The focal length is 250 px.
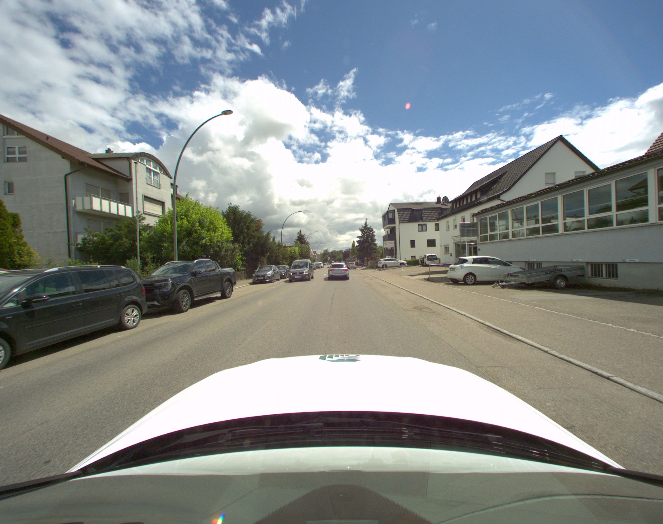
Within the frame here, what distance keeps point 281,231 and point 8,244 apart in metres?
28.8

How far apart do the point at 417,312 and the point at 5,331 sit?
27.4 feet

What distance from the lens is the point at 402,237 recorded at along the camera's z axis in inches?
1737

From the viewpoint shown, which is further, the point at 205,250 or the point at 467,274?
the point at 205,250

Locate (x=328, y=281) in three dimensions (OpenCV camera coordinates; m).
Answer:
(-0.62, 1.60, 19.70)

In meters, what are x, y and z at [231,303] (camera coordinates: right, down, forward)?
(-4.19, 1.69, 9.94)

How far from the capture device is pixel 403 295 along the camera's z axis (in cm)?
1092

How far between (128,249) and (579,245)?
1064 inches

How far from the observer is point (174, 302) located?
26.9 ft

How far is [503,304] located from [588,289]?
5.34 m

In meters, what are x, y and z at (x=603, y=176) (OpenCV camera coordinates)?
(10.69, -3.31, 9.93)

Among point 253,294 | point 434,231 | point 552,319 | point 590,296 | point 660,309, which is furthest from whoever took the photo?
point 434,231

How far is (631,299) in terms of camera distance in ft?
24.1

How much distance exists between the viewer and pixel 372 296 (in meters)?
10.7

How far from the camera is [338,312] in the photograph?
300 inches

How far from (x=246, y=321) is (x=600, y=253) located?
45.7 feet

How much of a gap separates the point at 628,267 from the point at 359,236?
5651 centimetres

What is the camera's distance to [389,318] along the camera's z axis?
21.8ft

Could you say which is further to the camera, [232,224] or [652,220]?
[232,224]

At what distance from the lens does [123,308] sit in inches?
243

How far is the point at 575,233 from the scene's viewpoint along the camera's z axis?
11.2 meters

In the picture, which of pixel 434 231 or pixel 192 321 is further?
pixel 434 231

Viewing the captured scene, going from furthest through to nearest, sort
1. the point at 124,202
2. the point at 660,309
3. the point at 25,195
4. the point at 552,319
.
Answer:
the point at 124,202 → the point at 25,195 → the point at 660,309 → the point at 552,319
